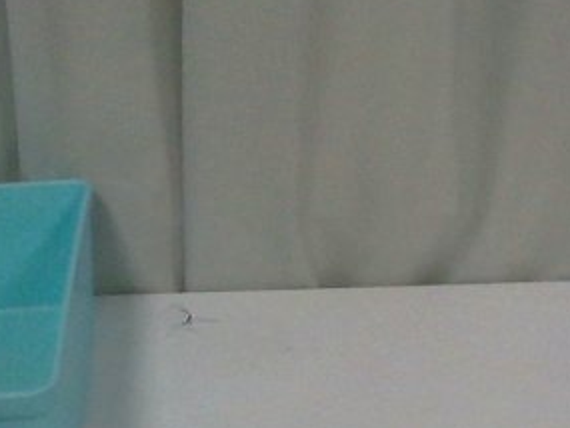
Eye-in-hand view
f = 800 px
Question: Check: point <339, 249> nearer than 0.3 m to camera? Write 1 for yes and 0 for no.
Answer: 0

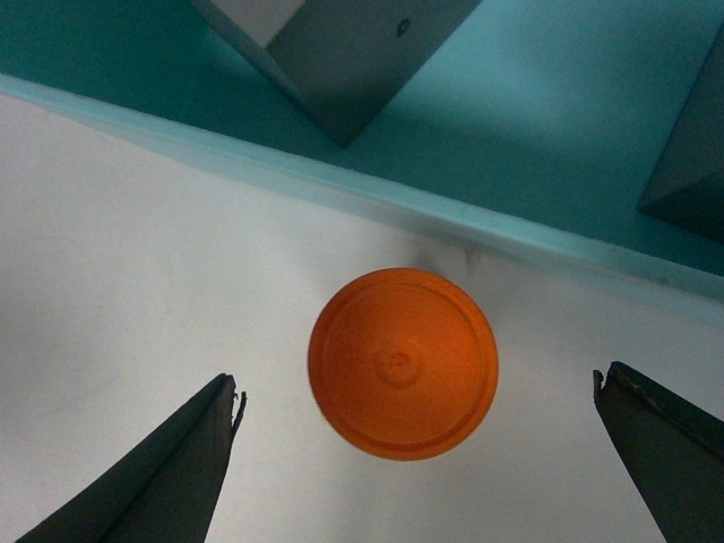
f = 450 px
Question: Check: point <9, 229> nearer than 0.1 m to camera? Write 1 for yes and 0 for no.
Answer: 0

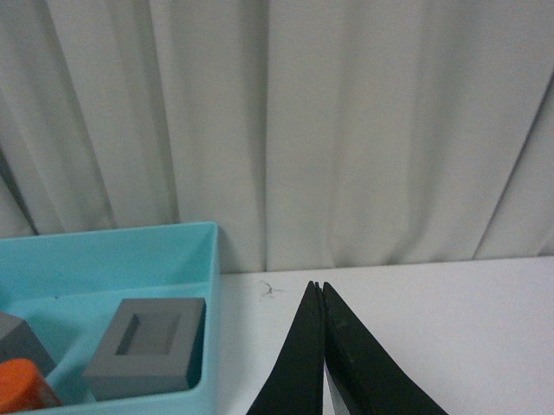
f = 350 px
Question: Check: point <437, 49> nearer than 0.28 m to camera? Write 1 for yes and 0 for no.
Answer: 0

